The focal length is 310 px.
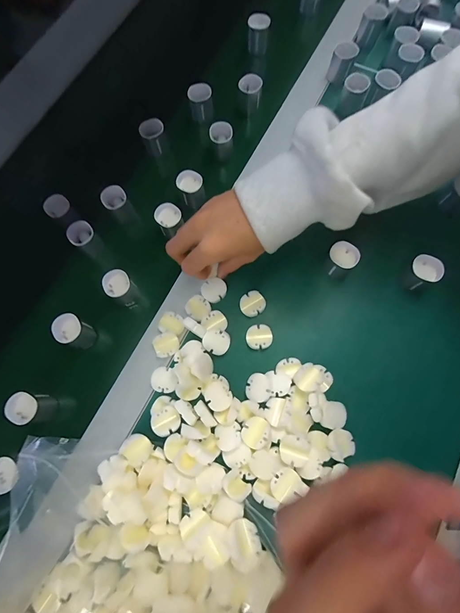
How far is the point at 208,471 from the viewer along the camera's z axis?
0.277 meters

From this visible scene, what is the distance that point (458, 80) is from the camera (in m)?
0.207

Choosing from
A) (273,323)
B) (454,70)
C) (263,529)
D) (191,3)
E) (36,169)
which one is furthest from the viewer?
(36,169)

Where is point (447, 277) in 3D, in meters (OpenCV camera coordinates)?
(0.249, -0.033, 0.351)

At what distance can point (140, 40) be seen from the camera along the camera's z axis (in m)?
0.594

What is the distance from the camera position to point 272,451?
0.963 feet

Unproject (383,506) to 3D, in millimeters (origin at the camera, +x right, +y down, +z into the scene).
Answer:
(42, 55, 84)

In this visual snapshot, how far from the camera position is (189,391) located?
1.008 ft

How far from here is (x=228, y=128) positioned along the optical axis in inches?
15.17

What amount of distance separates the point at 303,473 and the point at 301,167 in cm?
26.6

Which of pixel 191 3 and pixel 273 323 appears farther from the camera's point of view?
pixel 191 3

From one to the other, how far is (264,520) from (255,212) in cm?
26.3

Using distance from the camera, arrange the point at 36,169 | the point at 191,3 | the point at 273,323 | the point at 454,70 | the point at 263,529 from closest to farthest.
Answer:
the point at 454,70, the point at 263,529, the point at 273,323, the point at 191,3, the point at 36,169

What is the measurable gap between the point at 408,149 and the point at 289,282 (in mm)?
163

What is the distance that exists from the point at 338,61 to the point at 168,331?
40.4 centimetres

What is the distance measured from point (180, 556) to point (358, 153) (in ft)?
1.144

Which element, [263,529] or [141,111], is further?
[141,111]

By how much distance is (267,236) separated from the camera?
0.259 meters

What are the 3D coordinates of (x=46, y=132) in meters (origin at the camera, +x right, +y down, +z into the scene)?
(-0.374, -0.355, 0.634)

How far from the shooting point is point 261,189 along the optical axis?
25.1cm

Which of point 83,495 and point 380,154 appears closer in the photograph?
point 380,154

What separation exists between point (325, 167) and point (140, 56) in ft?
1.989

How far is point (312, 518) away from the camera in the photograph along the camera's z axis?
0.098 meters
